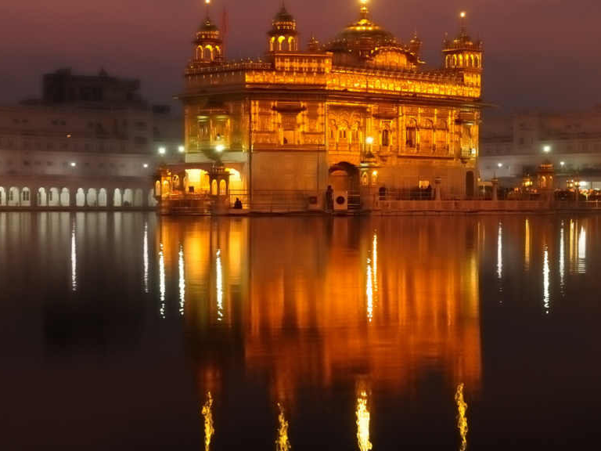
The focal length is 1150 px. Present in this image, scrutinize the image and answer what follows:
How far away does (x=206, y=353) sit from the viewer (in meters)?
8.98

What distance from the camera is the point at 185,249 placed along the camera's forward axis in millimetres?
22625

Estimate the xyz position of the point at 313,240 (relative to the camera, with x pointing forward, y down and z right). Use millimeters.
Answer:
(26019, 345, 292)

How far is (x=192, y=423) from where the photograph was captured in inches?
264

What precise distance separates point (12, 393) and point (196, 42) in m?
52.3

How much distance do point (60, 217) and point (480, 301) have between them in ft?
138

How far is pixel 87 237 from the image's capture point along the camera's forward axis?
95.0ft

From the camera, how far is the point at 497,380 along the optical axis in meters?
7.84

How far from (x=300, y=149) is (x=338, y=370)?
4695 centimetres

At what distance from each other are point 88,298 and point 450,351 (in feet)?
17.5

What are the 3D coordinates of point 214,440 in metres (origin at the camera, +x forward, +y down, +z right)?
(6.34, 1.18, -0.47)

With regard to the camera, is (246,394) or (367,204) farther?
(367,204)

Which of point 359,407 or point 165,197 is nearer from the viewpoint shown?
point 359,407

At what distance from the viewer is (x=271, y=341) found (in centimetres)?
950

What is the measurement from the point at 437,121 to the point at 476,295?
159 feet

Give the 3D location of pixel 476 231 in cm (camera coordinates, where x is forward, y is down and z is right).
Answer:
(3240, 17, 496)

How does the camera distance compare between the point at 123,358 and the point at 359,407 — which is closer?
the point at 359,407

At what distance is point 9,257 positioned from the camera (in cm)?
2046

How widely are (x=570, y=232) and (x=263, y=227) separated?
9218 millimetres

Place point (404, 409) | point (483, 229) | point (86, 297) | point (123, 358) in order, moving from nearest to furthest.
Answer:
point (404, 409) → point (123, 358) → point (86, 297) → point (483, 229)

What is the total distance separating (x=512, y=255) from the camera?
68.2 feet

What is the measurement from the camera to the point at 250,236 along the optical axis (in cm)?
2825

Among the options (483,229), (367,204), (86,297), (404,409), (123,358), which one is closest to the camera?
(404,409)
